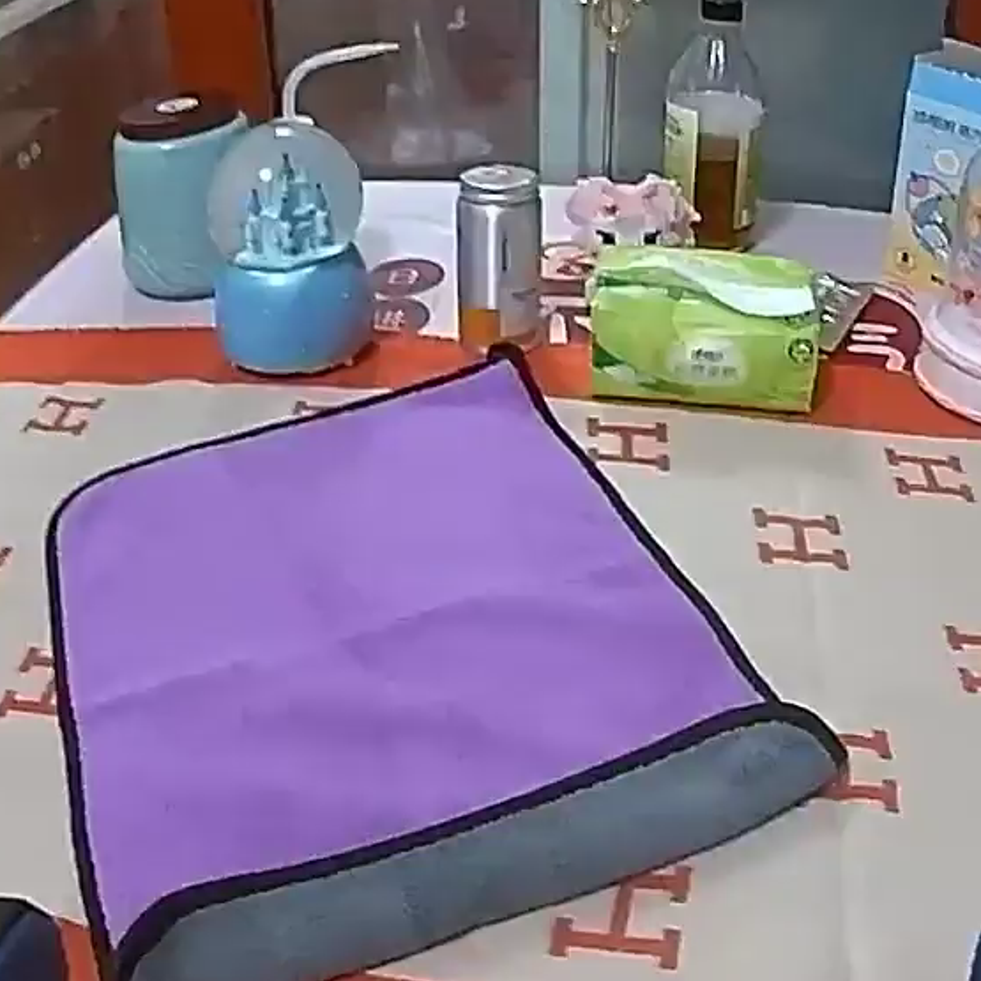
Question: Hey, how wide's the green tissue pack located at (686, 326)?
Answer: 13.2 cm

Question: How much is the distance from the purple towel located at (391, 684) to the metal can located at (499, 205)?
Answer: 31.9 cm

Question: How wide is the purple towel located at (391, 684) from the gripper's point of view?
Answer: 29.3 cm

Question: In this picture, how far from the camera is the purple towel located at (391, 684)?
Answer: 46.3 cm

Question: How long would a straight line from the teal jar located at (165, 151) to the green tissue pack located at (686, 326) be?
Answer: 37.8 cm

